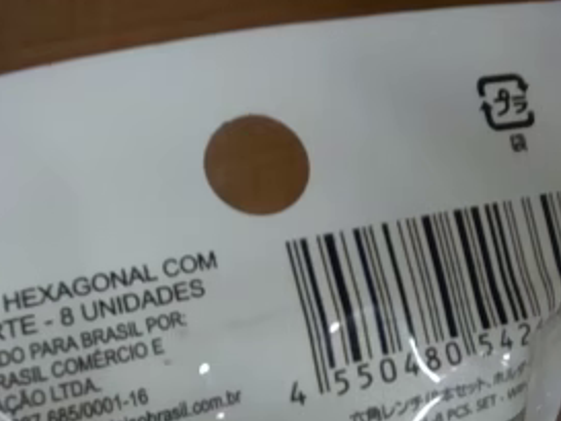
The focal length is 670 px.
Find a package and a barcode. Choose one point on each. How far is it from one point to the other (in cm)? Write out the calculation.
Package: pixel (212, 259), depth ≈ 6.2 cm
Barcode: pixel (422, 280), depth ≈ 6.6 cm
Gap in the image plane ≈ 2.0 cm
Depth gap = 6.6 - 6.2 = 0.4 cm
Total distance = √(gap in the image plane² + depth gap²) = √(2.0² + 0.4²) = 2.0 cm
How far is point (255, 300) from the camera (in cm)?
6.2
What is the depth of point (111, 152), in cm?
6.1
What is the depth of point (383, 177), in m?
0.066
